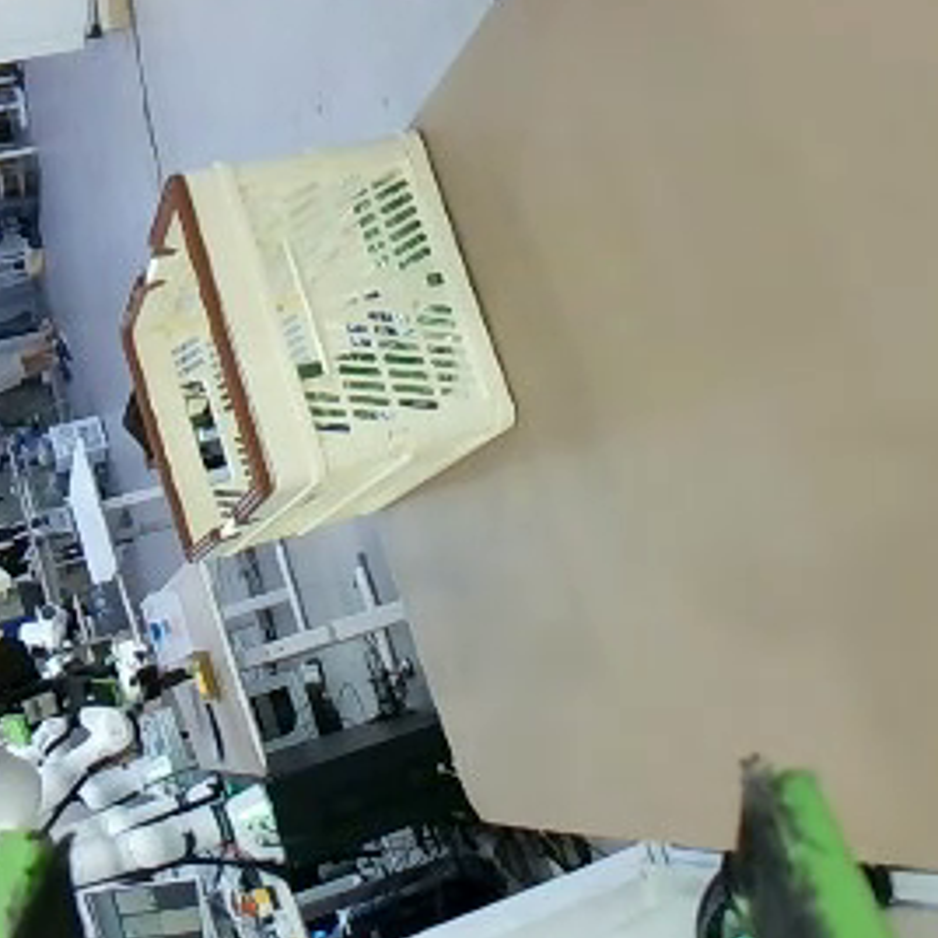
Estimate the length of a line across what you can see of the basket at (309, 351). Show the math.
Actual size: about 28.4 cm
Opposite edges: (251, 165), (359, 513)
Apparent size = sqrt((359 - 251)^2 + (513 - 165)^2) = 364 px
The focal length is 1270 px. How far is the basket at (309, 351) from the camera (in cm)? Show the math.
Depth = focal length * actual size / apparent size = 1270 * 28.4 / 364 = 99.1 cm
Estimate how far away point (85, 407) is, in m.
5.777
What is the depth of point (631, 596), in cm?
87.5
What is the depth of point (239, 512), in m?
0.966
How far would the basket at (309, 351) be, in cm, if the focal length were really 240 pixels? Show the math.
Depth = focal length * actual size / apparent size = 240 * 28.4 / 364 = 18.7 cm
